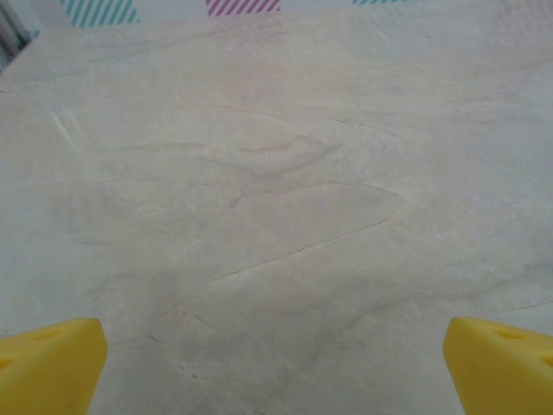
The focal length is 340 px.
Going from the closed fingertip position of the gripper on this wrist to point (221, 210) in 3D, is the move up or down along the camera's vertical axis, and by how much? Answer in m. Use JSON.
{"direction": "up", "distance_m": 0.034}

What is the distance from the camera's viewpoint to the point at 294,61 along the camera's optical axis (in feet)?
1.03

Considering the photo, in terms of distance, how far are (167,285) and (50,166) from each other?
0.481 feet

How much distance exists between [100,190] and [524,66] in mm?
347

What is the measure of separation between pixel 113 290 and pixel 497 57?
34.9cm

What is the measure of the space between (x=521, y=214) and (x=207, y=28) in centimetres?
34.7

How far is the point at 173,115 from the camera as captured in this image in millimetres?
275

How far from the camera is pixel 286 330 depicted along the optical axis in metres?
0.16

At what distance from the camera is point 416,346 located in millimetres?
150

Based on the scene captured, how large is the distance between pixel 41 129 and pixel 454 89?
337 millimetres

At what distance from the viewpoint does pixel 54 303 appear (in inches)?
6.97

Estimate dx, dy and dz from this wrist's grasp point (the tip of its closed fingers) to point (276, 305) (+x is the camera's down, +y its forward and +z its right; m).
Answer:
(0.012, 0.074, 0.002)

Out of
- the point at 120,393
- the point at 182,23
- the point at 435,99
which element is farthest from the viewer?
the point at 182,23

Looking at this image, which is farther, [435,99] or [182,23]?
[182,23]

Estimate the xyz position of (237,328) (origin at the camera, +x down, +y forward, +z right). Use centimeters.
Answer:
(5.7, 16.1, -1.6)

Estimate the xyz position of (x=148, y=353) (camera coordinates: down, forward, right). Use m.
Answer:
(0.067, 0.157, -0.057)

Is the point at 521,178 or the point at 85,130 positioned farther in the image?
the point at 85,130

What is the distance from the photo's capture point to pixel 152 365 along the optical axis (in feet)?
0.50

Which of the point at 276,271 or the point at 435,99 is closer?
the point at 276,271

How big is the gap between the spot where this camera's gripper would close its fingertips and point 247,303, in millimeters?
78

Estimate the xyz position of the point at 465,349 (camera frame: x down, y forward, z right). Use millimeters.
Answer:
(36, 85, 49)

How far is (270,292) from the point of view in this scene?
17.1 centimetres

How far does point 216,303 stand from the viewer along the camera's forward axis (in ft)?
0.56

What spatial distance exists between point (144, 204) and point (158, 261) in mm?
46

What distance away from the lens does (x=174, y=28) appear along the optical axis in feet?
1.26

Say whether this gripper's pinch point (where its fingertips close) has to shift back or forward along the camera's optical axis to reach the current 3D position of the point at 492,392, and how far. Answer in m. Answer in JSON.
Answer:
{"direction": "back", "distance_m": 0.018}

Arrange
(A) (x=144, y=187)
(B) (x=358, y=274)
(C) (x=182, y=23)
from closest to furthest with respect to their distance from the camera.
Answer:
(B) (x=358, y=274) < (A) (x=144, y=187) < (C) (x=182, y=23)
